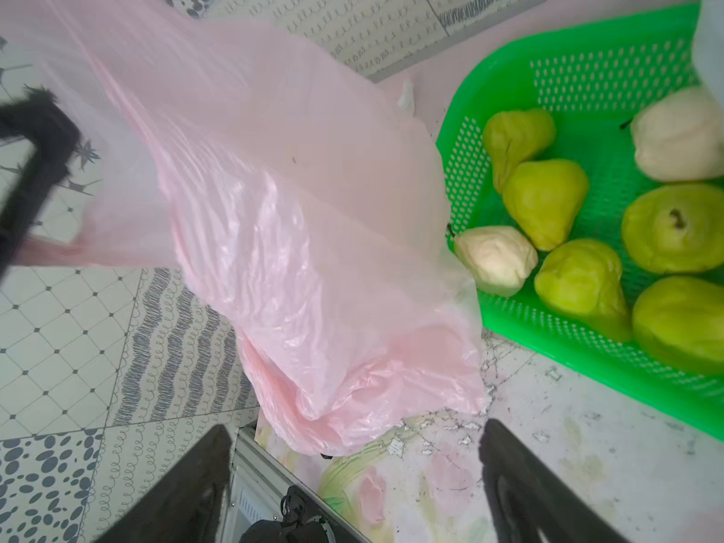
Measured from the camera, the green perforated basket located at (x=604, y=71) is 28.2 cm away.
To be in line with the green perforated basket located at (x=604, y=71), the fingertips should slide 23.1 cm to the right.
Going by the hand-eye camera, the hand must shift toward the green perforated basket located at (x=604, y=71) up.
